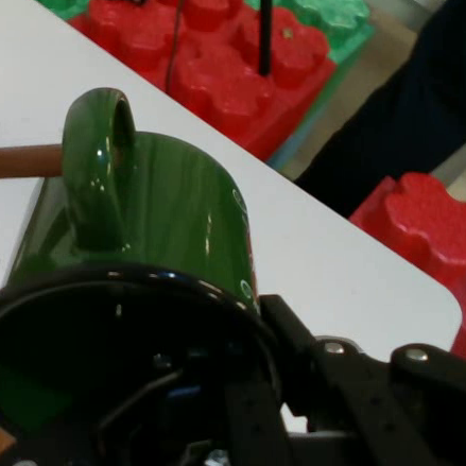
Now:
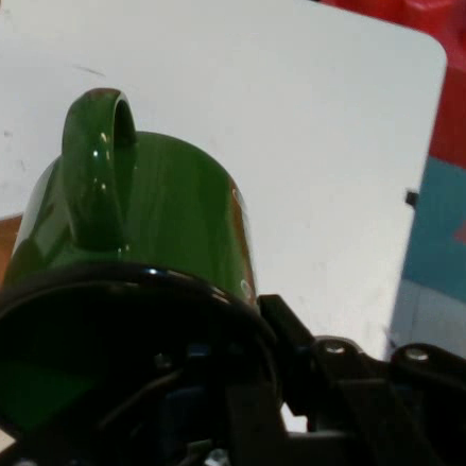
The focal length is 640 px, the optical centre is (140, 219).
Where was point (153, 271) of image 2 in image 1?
moved
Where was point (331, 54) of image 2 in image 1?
[354, 277]
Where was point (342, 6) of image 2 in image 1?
[368, 231]
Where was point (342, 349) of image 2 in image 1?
on the gripper
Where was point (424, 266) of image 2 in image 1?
out of view
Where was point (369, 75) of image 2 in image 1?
[386, 311]
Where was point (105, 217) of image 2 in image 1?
moved
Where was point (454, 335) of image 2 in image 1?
out of view
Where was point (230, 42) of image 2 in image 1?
[261, 232]
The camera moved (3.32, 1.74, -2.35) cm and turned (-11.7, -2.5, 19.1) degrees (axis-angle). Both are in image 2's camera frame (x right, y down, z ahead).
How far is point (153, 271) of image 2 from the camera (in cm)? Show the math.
Match in image 1: it moved, so can't triangulate
Estimated depth ≈ 13.8 cm
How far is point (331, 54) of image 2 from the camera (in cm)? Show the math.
Match in image 1: (354, 277)
Lens distortion: small
Without the rotation = (354, 277) rotated by (11.7, 2.5, -19.1) degrees = (374, 68)
Shift in x = 374 - 331 = 43 px
Pixels from centre = 374 - 140 = 234 px
Depth = (focal length * move right - pixels from centre * move ahead) / shift = (640 * 3.32 - 234 * (-2.35)) / 43 = (2124.8 - (-549.9)) / 43 = 2674.7 / 43 = 62.2 cm
